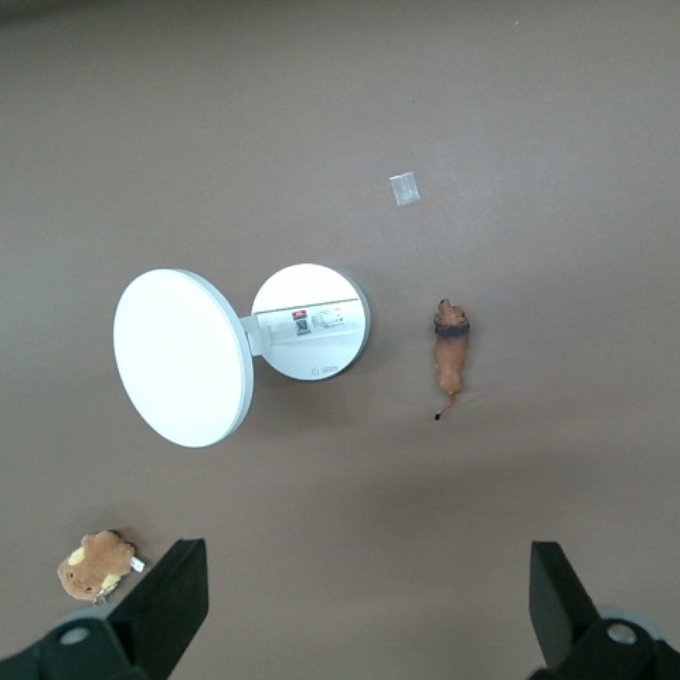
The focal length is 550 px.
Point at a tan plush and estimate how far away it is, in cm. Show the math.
Position in the image: (94, 570)
Endpoints: (79, 548), (115, 584)
Size in pixels = √((115 − 79)² + (584 − 548)²) = 51 px
Real size ≈ 5.6 cm
Distance from the camera = focal length × real size / size in pixels = 550 × 5.6 / 51 = 60.4 cm
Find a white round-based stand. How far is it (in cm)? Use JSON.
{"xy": [184, 347], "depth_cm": 34.2}
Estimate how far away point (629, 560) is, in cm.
58.2
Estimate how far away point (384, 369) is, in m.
0.579
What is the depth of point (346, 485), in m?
0.597
